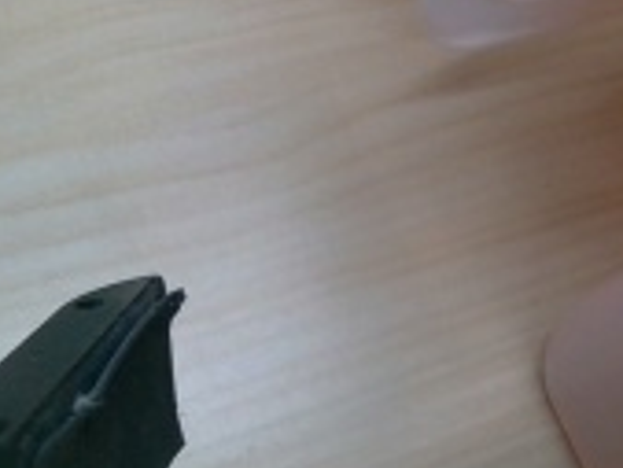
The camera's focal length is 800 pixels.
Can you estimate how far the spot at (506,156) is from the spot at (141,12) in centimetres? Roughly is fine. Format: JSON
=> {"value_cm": 11}
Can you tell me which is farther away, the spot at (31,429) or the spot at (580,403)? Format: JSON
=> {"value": "spot at (580,403)"}
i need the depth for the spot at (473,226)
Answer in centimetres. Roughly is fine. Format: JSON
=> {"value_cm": 22}
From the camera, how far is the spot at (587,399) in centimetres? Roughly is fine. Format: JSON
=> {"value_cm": 19}
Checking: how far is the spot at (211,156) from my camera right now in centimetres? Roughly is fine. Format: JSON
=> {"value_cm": 21}
